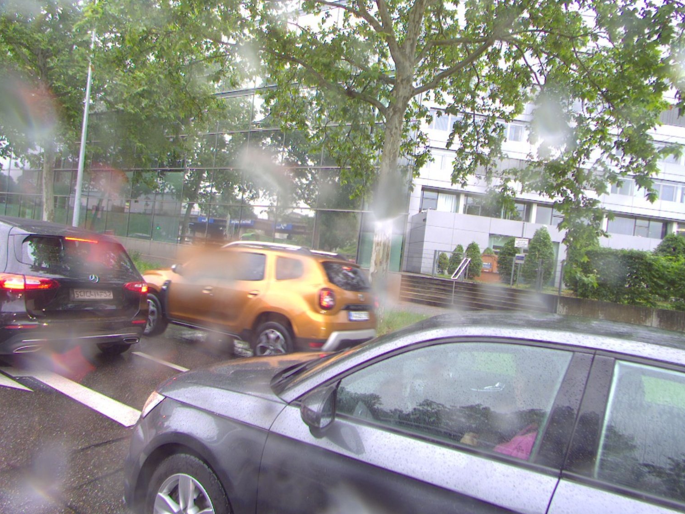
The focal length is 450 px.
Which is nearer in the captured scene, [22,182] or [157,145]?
[157,145]

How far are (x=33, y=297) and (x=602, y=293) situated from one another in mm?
16386

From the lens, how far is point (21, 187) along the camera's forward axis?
38747mm

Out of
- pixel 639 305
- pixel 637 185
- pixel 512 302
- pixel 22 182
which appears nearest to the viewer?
pixel 637 185

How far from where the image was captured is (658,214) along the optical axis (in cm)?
4487

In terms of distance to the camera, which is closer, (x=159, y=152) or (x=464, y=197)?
(x=159, y=152)

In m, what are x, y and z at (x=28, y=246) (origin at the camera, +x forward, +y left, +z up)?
(4.56, 3.14, 0.10)

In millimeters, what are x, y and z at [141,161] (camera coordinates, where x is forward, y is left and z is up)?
(18539, 8149, 3743)

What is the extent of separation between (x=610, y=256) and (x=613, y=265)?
0.29 meters

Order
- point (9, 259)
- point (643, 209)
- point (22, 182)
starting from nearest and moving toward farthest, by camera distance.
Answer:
point (9, 259), point (22, 182), point (643, 209)

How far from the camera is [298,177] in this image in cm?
2858

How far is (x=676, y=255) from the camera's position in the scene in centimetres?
1686

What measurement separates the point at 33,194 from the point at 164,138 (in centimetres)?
2681

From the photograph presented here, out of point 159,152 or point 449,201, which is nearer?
point 159,152

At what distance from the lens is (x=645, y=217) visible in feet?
149

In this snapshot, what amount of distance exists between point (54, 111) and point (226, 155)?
23484 millimetres

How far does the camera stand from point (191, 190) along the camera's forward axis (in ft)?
121

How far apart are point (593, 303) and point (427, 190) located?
100 ft

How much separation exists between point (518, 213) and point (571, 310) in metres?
6.18

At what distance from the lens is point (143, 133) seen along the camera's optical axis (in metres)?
16.8

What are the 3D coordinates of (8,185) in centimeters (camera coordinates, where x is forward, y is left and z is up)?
(4033, 2936, 604)

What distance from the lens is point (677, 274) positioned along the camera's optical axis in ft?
54.4

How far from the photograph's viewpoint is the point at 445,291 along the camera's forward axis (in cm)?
1904
